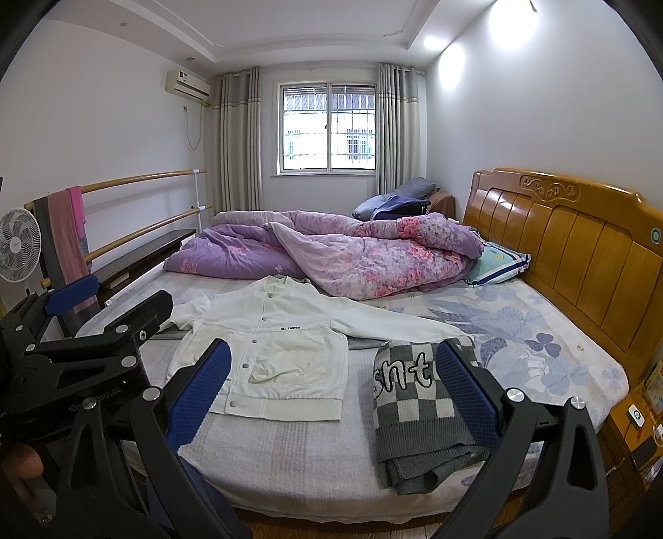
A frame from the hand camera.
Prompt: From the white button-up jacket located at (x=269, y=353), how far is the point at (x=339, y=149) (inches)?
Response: 128.4

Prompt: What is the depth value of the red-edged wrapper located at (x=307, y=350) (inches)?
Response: No red-edged wrapper in this image

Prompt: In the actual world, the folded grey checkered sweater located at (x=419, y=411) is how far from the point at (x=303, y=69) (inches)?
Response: 154.0

